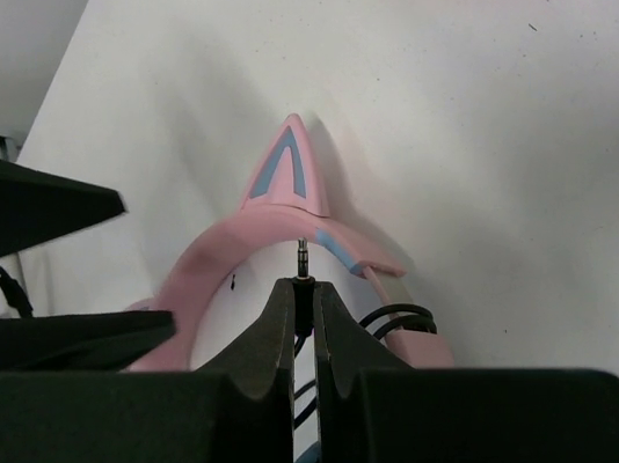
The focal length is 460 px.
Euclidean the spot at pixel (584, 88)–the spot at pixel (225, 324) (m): 0.192
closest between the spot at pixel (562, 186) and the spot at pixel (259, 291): spot at pixel (562, 186)
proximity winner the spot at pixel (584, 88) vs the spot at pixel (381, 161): spot at pixel (584, 88)
